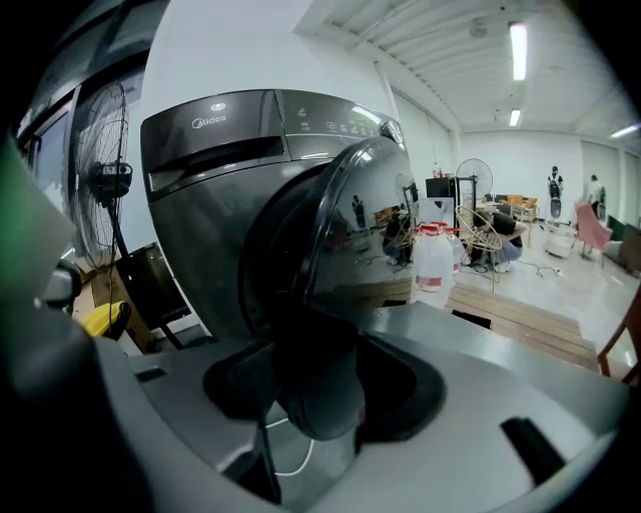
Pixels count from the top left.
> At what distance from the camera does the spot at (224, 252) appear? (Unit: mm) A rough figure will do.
around 187 mm
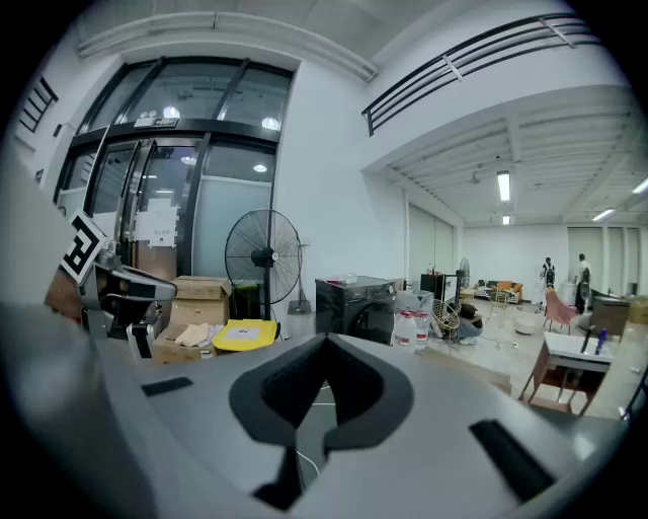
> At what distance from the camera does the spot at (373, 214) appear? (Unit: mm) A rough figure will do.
around 2301 mm
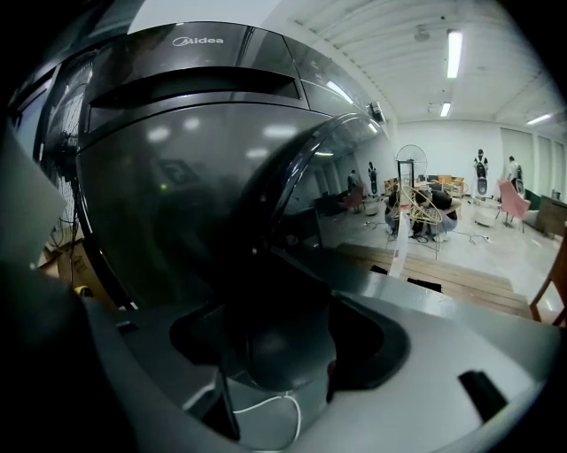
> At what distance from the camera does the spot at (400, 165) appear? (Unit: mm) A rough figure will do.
around 1829 mm
